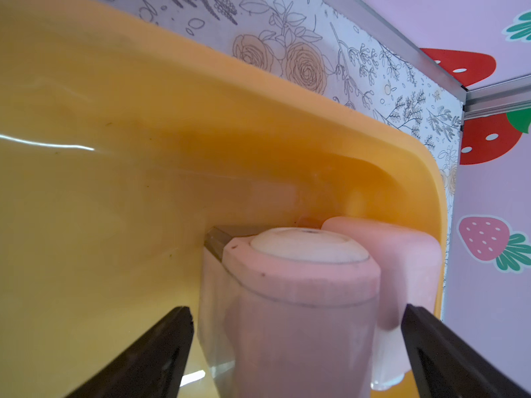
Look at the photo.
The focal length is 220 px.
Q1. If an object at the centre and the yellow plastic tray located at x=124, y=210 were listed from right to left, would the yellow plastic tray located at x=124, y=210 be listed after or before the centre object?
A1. After.

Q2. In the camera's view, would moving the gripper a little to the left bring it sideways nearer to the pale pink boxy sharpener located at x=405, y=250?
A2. No.

